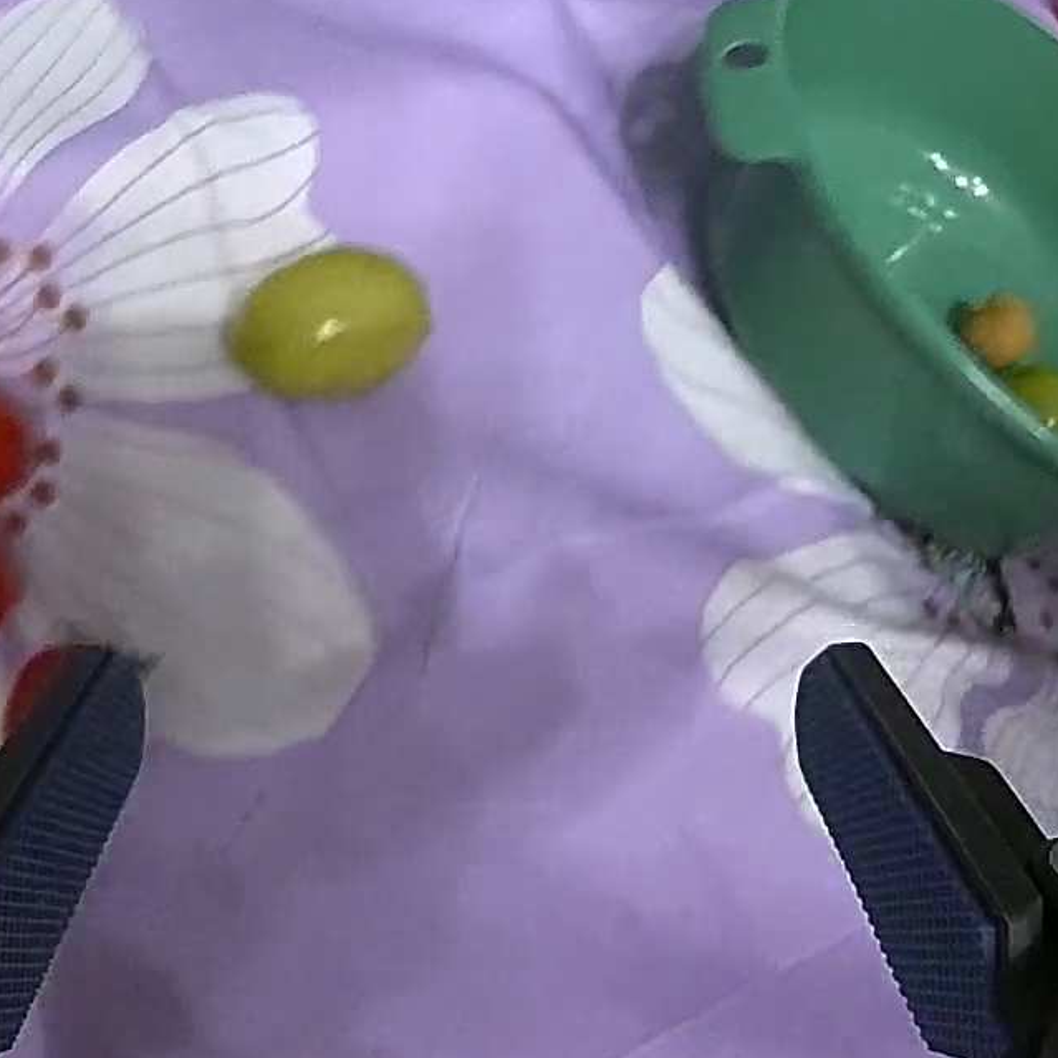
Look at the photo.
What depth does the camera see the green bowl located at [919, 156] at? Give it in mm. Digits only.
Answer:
352
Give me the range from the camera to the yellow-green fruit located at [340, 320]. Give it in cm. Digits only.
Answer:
23
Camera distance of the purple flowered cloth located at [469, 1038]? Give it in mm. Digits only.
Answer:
168
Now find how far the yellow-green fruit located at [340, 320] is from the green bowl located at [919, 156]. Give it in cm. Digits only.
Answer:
24
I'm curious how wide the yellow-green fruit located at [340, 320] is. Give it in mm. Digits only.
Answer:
42
